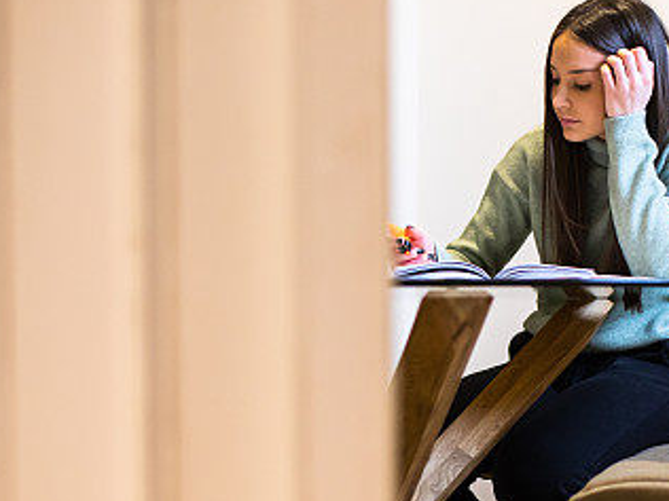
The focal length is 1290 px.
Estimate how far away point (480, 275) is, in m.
1.520
